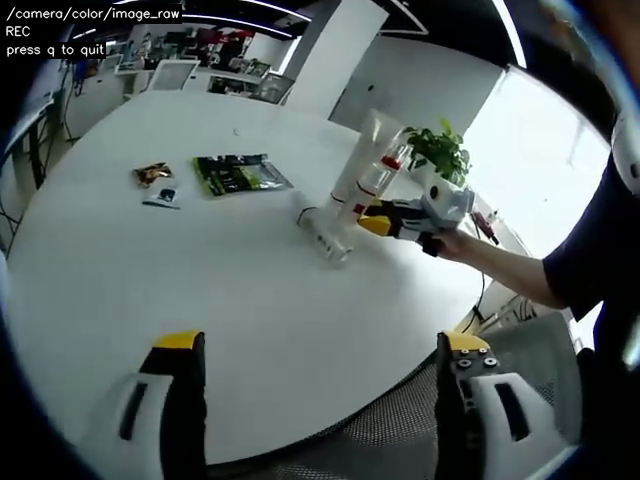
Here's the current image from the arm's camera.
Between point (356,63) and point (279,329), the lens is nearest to point (279,329).
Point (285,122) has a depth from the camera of 69.6 centimetres.
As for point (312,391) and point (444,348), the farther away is point (312,391).
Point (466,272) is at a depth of 46.8 centimetres.
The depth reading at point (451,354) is 7.4 centimetres.
